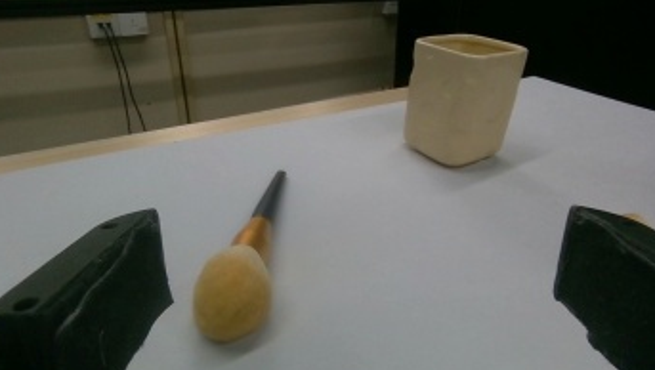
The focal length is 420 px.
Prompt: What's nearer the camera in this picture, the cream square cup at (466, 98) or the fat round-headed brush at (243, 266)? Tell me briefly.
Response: The fat round-headed brush, I think.

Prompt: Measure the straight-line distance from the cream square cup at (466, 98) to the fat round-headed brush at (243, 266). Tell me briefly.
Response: About 252 mm, straight-line.

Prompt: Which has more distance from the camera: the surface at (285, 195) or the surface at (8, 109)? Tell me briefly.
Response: The surface at (8, 109) sits farther back.

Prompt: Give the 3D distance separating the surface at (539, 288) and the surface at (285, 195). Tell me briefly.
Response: approx 203 mm

